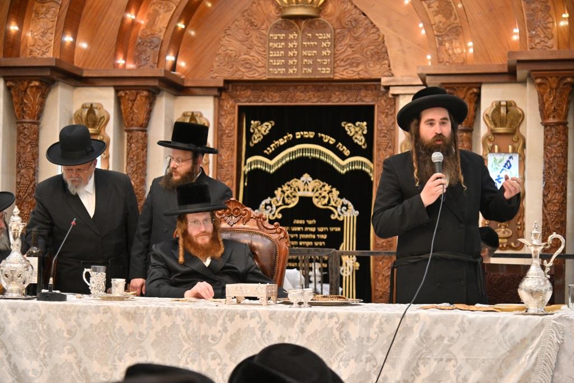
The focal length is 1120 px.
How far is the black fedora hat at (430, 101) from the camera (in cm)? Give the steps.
Edges: (396, 116), (467, 106)
Real size across the view ≈ 34.5 cm
Apparent size = √((467 - 396)² + (116 - 106)²) = 72 px
Distance = focal length × real size / apparent size = 1120 × 34.5 / 72 = 536.7 cm
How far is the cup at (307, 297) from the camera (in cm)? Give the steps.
Edges: (308, 288), (309, 307)
Real size across the view ≈ 8.6 cm
Apparent size = √((309 - 308)² + (307 - 288)²) = 19 px
Distance = focal length × real size / apparent size = 1120 × 8.6 / 19 = 506.9 cm
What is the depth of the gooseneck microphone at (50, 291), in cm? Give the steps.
Edges: (73, 218), (63, 301)
Real size across the view ≈ 41.1 cm
Apparent size = √((73 - 63)² + (301 - 218)²) = 84 px
Distance = focal length × real size / apparent size = 1120 × 41.1 / 84 = 548.0 cm
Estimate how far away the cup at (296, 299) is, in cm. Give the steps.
Edges: (296, 289), (296, 307)
Real size across the view ≈ 8.5 cm
Apparent size = 307 - 289 = 18 px
Distance = focal length × real size / apparent size = 1120 × 8.5 / 18 = 528.9 cm
